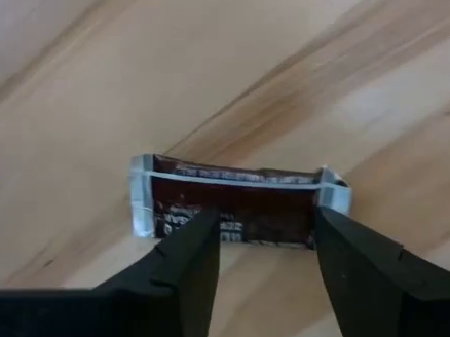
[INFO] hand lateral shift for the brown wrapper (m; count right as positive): -0.001
